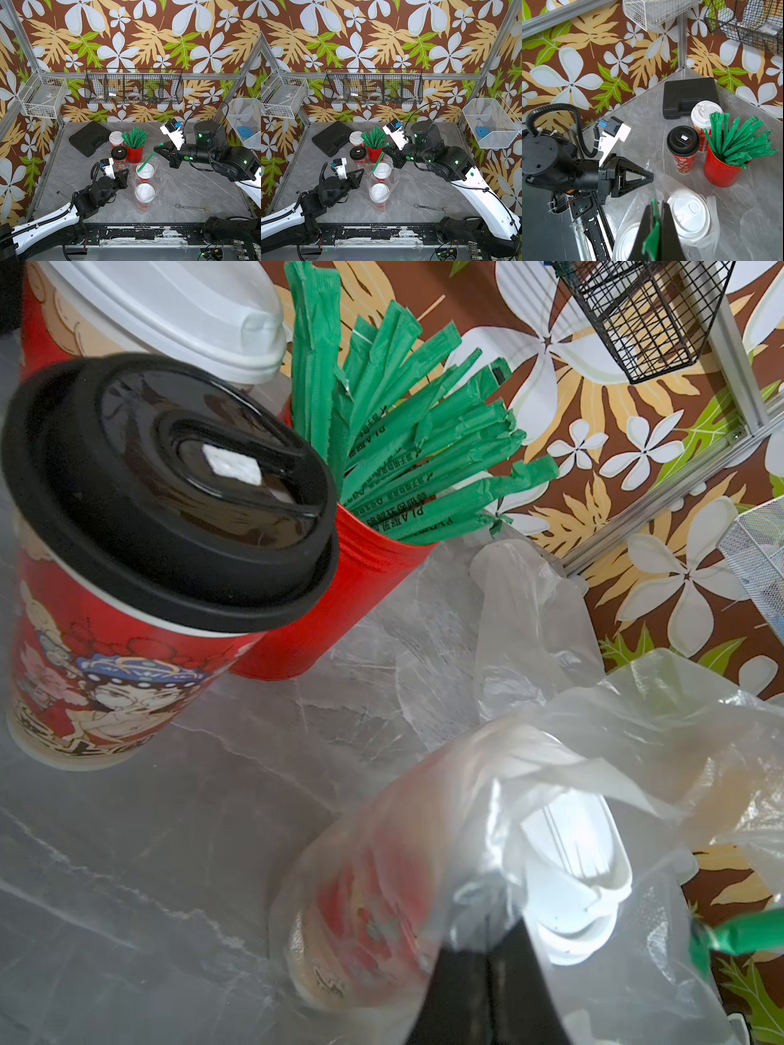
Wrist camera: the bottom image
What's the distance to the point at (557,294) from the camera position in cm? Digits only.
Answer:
48.2
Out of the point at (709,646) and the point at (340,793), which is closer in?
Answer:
point at (340,793)
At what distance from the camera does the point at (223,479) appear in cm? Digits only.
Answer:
14.5
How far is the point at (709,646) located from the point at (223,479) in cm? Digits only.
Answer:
74.8
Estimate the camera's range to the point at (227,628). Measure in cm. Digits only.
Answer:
14.1
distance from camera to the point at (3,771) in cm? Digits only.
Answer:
23.8
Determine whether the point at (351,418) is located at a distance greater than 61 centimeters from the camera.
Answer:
no
